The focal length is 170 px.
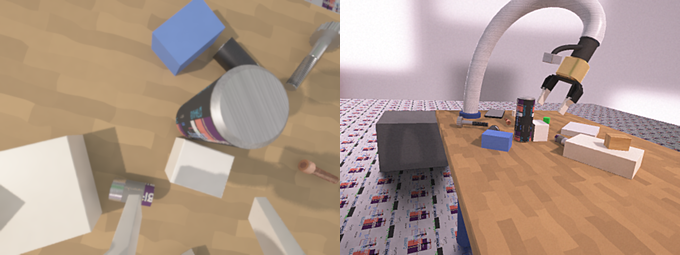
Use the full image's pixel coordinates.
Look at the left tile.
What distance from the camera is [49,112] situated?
21.1cm

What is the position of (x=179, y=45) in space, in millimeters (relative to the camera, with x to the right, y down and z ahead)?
(11, -94, 196)

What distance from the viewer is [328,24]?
23.3cm

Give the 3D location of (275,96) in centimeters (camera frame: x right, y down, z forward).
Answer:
(6.4, -1.9, 10.5)

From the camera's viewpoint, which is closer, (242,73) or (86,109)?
(242,73)

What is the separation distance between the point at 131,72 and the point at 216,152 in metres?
0.15

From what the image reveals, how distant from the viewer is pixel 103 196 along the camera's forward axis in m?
0.22

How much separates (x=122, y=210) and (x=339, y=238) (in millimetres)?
331

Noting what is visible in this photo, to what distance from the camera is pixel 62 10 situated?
0.707 feet

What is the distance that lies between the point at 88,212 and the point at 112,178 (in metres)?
0.05

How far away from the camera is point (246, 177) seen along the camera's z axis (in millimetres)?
244

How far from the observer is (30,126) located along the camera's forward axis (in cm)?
20.8

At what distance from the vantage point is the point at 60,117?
212mm

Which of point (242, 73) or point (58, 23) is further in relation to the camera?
point (58, 23)

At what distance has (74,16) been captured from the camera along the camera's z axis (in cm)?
21.7

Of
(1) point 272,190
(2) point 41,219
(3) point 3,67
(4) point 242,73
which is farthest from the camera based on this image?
(1) point 272,190

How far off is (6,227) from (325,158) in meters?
0.41
